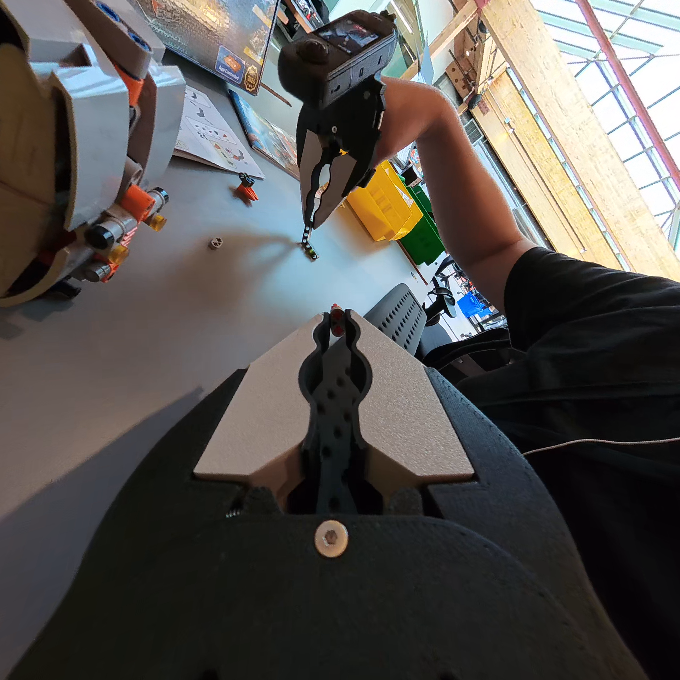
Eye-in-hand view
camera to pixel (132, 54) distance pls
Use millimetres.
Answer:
Somewhere near 82 mm.
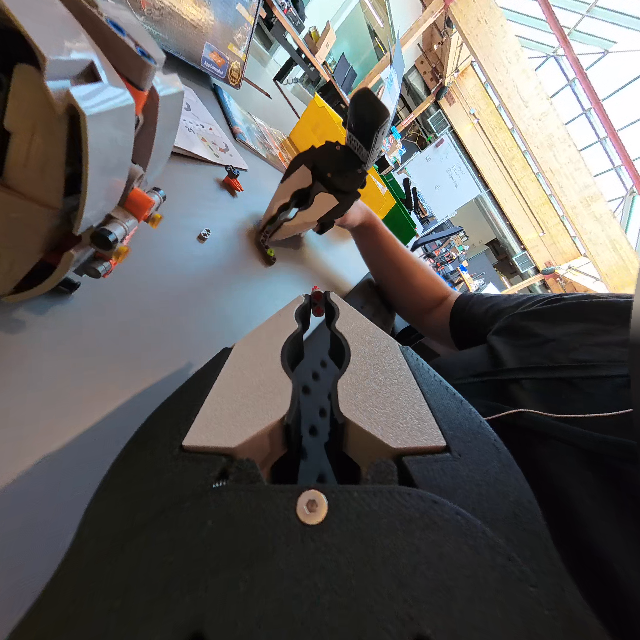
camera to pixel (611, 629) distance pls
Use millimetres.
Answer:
Somewhere near 159 mm.
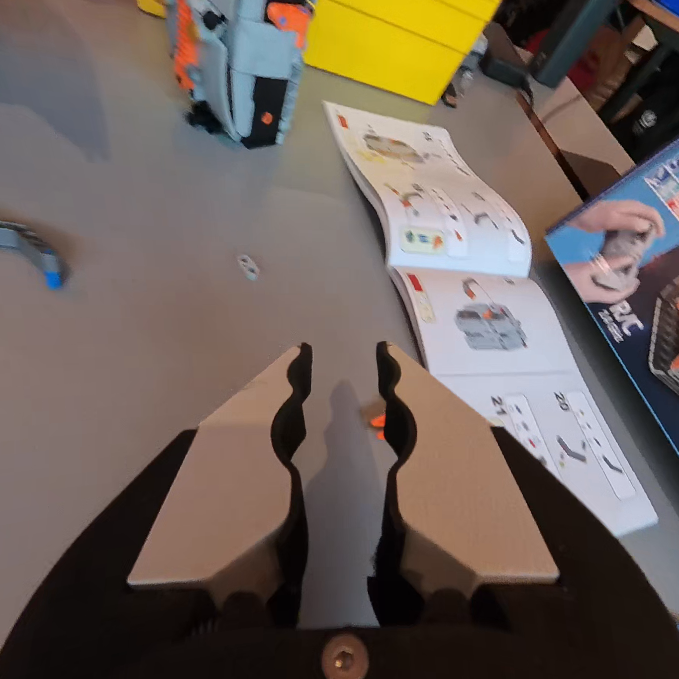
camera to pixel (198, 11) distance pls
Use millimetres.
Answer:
Somewhere near 219 mm.
